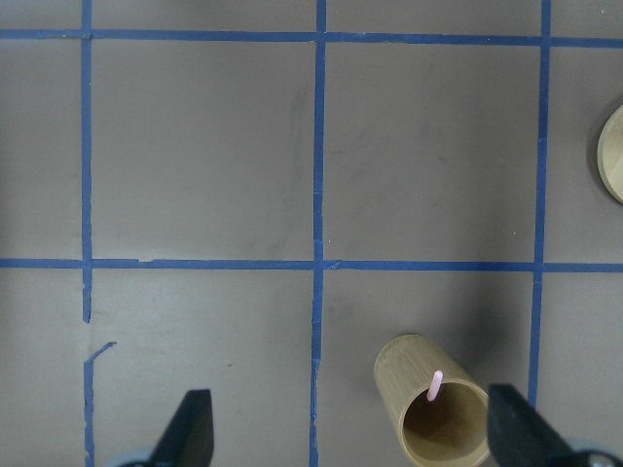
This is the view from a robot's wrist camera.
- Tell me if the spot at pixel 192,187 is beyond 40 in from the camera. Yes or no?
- no
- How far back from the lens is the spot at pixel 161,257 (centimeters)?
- 48.3 cm
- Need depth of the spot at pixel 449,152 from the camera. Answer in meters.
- 0.481 m
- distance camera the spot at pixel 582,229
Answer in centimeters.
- 48.8 cm
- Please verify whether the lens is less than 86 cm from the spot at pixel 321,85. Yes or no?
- yes
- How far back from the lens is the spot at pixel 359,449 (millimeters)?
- 499 mm
